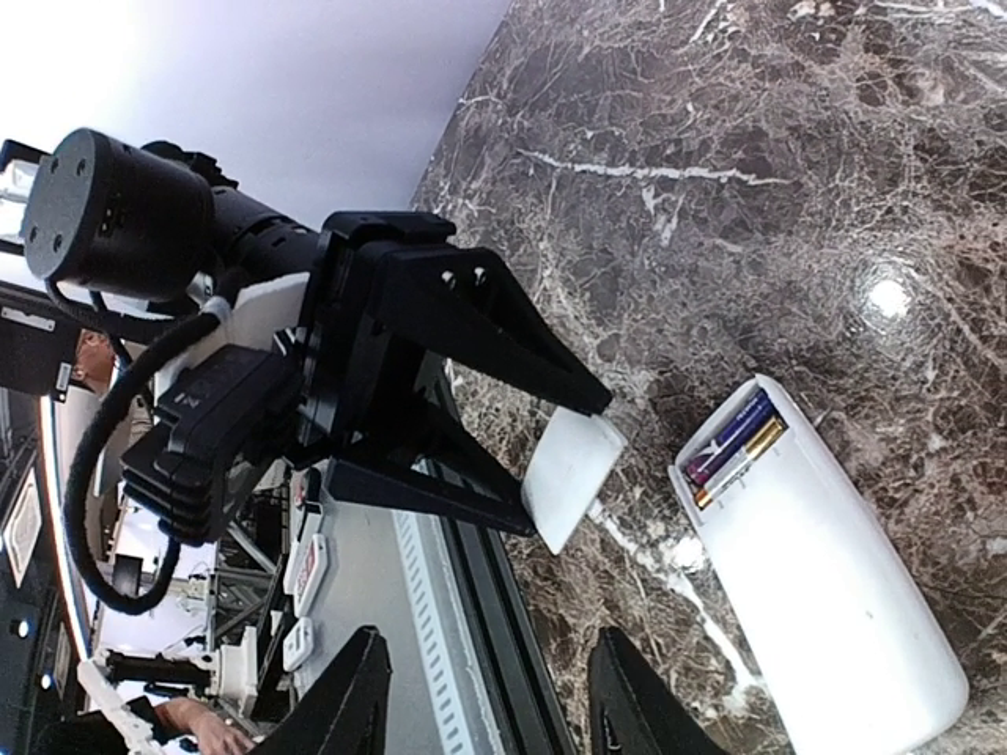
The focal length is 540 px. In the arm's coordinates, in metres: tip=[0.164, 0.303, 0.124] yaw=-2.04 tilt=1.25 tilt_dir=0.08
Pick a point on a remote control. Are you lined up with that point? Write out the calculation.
Remote control: pixel (834, 590)
Where the gripper would land if it went straight down: (761, 627)
Error right in the picture ≈ 0.027 m
Error up in the picture ≈ 0.007 m
Picture right, in the arm's axes = (cos(yaw), sin(yaw)) = (cos(-2.04), sin(-2.04)) = (-0.452, -0.892)
Picture up, in the arm's axes = (-sin(yaw), cos(yaw)) = (0.892, -0.452)
Move = error right * picture right + error up * picture up = 0.027 * (-0.452, -0.892) + 0.007 * (0.892, -0.452) = (-0.006, -0.027) m
Target = tip + move = (0.164, 0.303) + (-0.006, -0.027) = (0.158, 0.276) m
Length of the move = sqrt((-0.006)^2 + (-0.027)^2) = 0.028 m
Lined up (within 0.02 m)? 0.028 >= 0.02, so no
